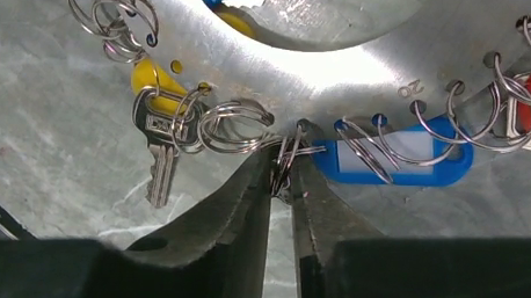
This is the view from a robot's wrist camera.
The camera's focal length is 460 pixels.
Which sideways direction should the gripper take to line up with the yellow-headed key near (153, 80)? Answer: left
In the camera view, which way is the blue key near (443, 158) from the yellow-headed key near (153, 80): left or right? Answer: right
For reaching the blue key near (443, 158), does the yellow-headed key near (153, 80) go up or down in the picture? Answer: down
